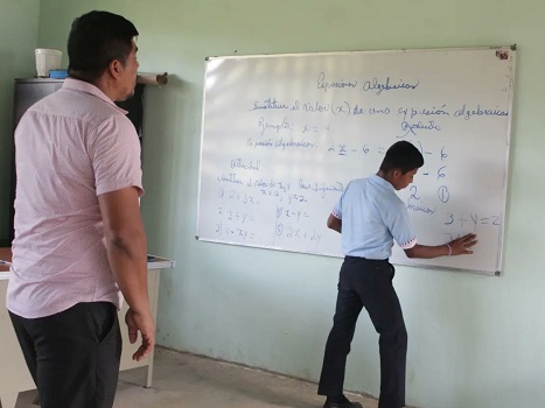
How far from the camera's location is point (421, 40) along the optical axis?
3.75m

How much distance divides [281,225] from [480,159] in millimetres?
1262

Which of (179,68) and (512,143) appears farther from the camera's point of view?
(179,68)

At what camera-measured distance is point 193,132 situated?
4.63m

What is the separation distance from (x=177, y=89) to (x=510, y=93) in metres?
2.22

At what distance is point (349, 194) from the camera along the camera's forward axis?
11.7 feet

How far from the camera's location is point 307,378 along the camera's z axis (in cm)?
414

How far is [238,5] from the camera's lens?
4425mm

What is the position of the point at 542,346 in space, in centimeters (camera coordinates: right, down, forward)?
(135, 72, 342)

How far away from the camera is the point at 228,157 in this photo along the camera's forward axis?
175 inches

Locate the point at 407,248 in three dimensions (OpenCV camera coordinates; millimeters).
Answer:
(672, 223, 3402)

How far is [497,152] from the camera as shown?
11.5 feet

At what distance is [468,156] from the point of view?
3.58 m

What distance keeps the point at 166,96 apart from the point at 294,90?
1.04m

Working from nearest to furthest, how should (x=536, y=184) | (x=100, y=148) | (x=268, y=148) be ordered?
1. (x=100, y=148)
2. (x=536, y=184)
3. (x=268, y=148)

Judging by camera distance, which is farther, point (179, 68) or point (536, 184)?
point (179, 68)

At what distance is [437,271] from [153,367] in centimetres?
184

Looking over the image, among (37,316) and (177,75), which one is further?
(177,75)

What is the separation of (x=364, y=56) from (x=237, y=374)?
2.07m

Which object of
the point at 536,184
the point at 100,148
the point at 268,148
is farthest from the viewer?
the point at 268,148

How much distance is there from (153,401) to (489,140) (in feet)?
7.36

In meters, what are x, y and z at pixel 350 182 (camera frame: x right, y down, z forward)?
(0.41, -0.11, 3.62)

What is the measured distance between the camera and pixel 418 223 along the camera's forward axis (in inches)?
147
